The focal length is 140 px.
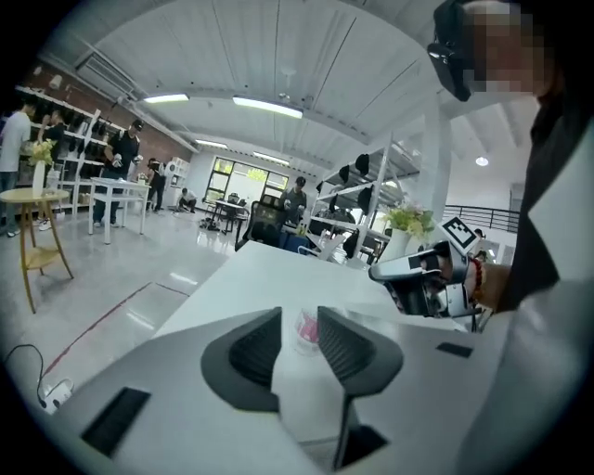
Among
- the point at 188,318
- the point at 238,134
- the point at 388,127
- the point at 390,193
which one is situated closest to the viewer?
the point at 188,318

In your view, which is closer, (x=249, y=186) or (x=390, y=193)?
(x=390, y=193)

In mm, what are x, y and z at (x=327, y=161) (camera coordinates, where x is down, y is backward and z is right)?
(-2307, -3845, 868)

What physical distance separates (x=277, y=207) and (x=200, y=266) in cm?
125.0

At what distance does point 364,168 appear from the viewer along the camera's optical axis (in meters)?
1.345

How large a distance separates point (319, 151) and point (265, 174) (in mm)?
1785

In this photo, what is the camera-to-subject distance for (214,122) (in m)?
2.856

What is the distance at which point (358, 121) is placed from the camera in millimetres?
1954

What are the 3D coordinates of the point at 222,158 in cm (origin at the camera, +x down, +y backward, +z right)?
(-271.8, -400.0, -255.5)

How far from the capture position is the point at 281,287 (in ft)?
1.031

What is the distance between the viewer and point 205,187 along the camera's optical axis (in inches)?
162.08

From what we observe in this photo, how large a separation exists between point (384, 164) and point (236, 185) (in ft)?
13.889

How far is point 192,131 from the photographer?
303.4cm

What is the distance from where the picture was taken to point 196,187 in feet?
13.495

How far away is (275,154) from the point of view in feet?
13.071

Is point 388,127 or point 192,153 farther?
point 192,153

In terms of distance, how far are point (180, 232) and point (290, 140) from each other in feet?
11.259

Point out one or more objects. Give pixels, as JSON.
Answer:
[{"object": "container", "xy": [307, 330]}]
